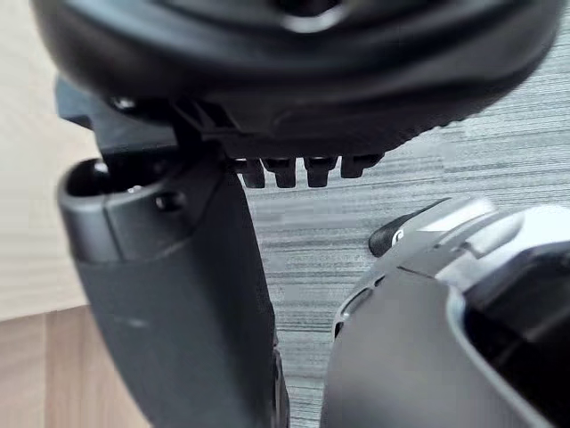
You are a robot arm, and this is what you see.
**Question:** So how far away from us is the point at 157,341 in this picture?
**Answer:** ~6 cm.

**Question:** So how far away from us is the point at 338,285 in this picture?
**Answer:** ~58 cm.

**Question:** So how far away from us is the point at 308,36 in this picture?
**Answer:** ~4 cm.

**Question:** So how far away from us is the point at 146,406 in this picture?
**Answer:** ~7 cm.

**Question:** So how far away from us is the point at 228,225 in this picture?
**Answer:** ~7 cm.

**Question:** So how far away from us is the point at 56,257 in this picture?
**Answer:** ~36 cm.

**Question:** Distance of the point at 328,155 from the lens?
**Answer:** ~8 cm.

**Question:** Give the 3D distance separating the point at 56,257 and the point at 146,406.
**Answer:** ~41 cm.

